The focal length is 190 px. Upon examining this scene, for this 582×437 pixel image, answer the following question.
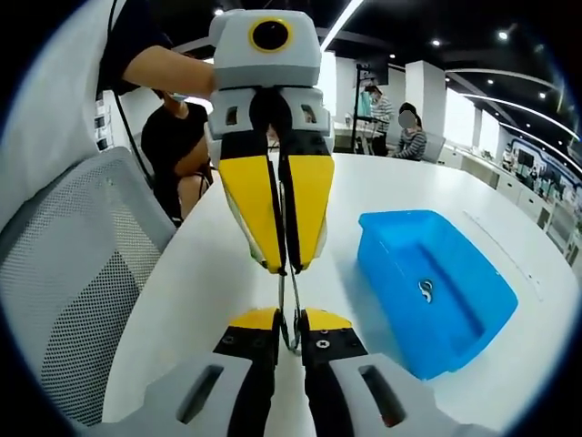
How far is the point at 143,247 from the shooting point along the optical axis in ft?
0.68

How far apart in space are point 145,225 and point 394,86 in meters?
5.07

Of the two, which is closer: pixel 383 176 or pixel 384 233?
pixel 384 233

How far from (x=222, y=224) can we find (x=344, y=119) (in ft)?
14.42

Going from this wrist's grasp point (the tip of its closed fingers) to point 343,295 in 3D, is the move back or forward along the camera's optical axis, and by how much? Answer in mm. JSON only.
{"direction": "forward", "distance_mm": 39}

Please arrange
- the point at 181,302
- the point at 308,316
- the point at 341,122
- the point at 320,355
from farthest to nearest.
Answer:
the point at 341,122 → the point at 181,302 → the point at 308,316 → the point at 320,355

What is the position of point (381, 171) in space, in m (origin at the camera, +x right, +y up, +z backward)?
(0.257, 0.146, -0.498)

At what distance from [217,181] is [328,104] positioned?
4.23 metres

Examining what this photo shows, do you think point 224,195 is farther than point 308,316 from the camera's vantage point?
Yes

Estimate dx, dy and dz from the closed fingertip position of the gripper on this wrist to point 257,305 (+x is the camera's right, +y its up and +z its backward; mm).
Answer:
(-34, -11, -31)

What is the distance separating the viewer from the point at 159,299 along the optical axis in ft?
0.48

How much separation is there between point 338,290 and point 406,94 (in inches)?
191.70

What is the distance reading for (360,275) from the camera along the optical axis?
0.18 meters

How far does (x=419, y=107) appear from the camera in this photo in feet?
9.21

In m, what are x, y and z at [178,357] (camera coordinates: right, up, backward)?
(-0.089, -0.105, -0.103)

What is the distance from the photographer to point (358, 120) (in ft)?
6.21

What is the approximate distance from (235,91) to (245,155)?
7.3 centimetres

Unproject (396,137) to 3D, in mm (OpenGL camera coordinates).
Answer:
(1809, 1473, -2728)

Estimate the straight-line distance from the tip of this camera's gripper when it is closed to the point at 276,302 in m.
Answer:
0.04

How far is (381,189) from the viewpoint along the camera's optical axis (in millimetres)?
381

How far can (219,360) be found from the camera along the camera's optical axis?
0.05 m

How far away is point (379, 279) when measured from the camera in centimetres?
15.4

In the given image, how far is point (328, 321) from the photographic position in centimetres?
8.9

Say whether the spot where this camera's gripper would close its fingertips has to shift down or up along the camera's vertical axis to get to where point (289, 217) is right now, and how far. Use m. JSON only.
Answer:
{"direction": "up", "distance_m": 0.064}

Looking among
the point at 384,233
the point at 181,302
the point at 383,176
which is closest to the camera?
the point at 181,302

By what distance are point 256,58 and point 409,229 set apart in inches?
9.09
